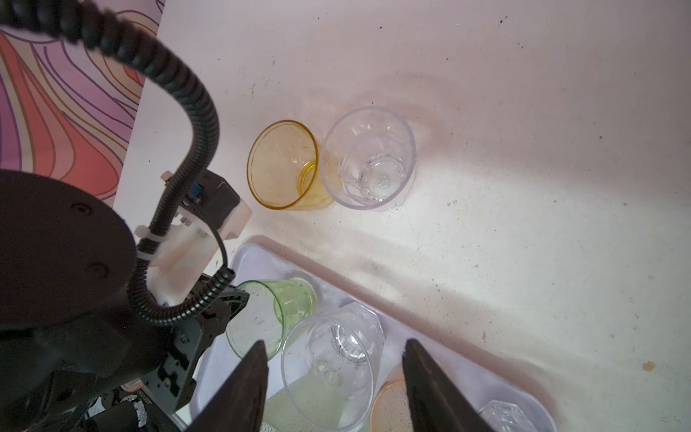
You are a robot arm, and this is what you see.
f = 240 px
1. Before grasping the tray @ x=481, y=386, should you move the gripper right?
yes
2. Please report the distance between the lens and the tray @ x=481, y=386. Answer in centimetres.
Estimated at 22.9 cm.
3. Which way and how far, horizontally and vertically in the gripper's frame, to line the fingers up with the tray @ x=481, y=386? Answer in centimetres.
Move 13.9 cm right and 15.0 cm down.
